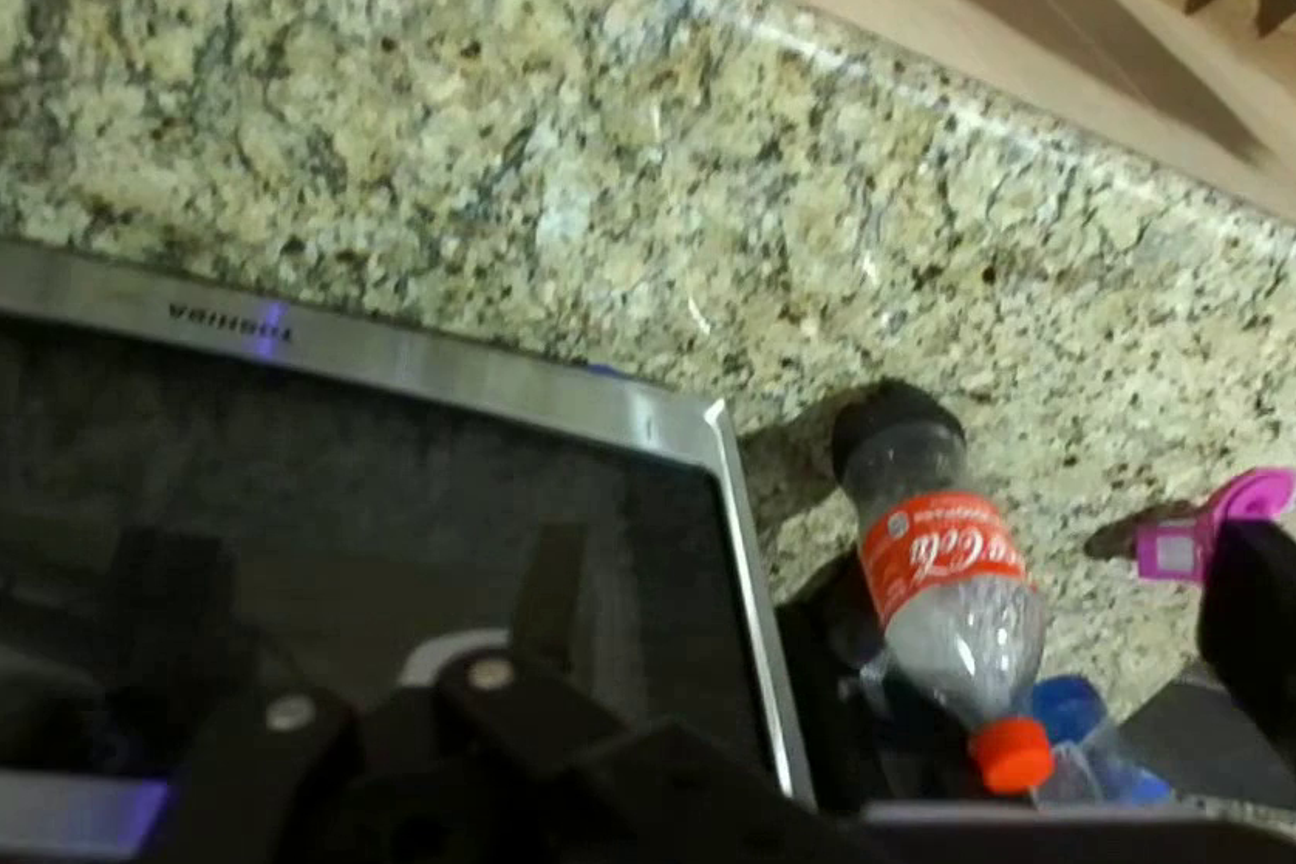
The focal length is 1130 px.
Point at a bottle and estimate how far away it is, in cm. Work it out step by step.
Pixel: (958, 603)
Edges: (880, 621), (1020, 556)
Size in pixels = sqrt((1020 - 880)^2 + (621 - 556)^2) = 154 px
Physical size: about 7.0 cm
Depth = focal length * physical size / size in pixels = 1130 * 7.0 / 154 = 51.4 cm
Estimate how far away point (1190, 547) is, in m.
0.686
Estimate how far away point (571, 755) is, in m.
0.096
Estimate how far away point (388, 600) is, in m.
0.412
